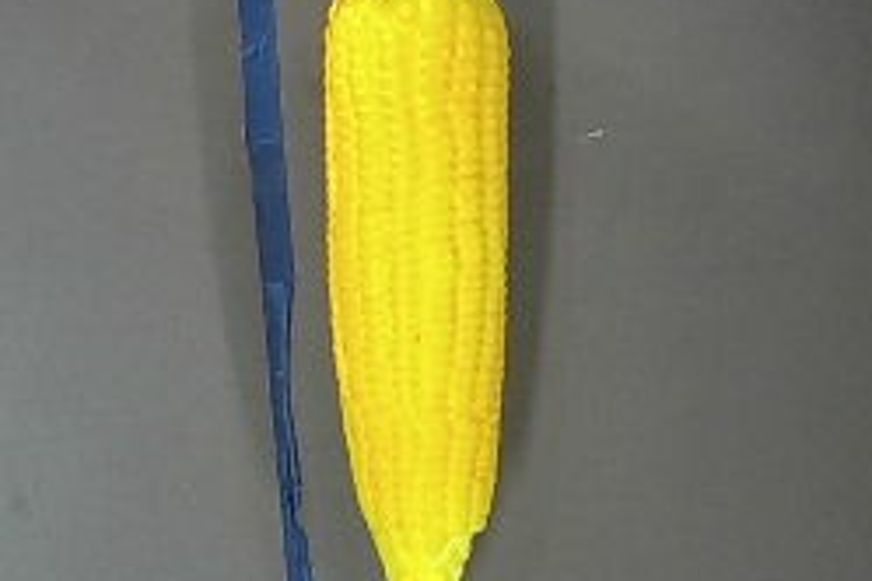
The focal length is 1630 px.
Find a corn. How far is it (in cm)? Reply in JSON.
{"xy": [414, 40], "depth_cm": 40.4}
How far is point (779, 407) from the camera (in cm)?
47.5
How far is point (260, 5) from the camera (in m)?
0.450
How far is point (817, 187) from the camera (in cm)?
46.1
